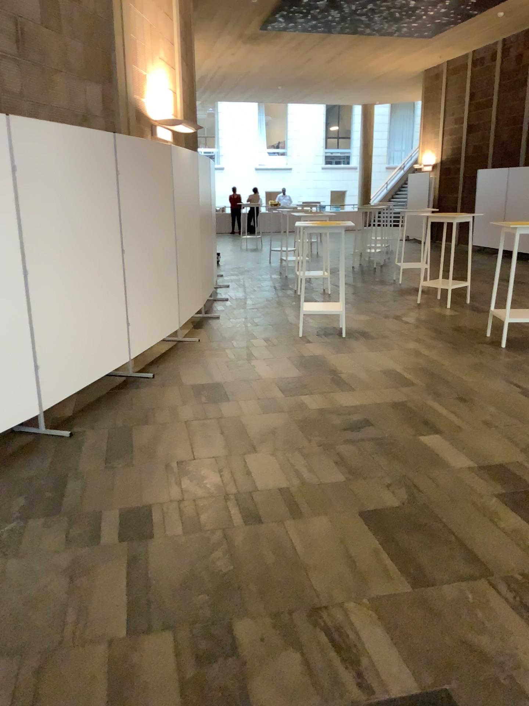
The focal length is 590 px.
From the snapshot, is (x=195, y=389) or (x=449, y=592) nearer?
(x=449, y=592)

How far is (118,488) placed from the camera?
3102mm

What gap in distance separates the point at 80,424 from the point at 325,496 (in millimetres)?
1832

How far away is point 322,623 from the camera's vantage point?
212 cm

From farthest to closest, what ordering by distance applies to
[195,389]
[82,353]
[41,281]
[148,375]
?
[148,375] > [195,389] > [82,353] > [41,281]

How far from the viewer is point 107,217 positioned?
4.47 metres

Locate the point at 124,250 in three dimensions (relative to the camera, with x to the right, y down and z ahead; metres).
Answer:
(-1.15, -0.81, 4.76)

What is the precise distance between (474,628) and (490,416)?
85.0 inches

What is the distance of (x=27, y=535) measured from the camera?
8.85 ft

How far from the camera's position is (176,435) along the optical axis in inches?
148

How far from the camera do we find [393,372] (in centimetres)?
497

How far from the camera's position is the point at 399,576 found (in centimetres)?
237

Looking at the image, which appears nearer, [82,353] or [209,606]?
[209,606]

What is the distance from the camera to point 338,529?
2705 millimetres

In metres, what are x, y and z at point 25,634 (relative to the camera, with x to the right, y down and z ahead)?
(-0.86, 1.01, 2.10)

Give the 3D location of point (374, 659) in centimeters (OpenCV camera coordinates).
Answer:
(36, 103, 196)

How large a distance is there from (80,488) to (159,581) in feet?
3.15

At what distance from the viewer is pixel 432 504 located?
2898mm

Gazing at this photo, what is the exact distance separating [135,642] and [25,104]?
327 cm

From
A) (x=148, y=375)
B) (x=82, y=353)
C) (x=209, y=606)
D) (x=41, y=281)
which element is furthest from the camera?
(x=148, y=375)

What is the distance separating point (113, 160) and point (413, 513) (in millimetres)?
3361

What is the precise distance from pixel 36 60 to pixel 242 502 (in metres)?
3.16

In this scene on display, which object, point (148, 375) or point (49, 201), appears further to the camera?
point (148, 375)
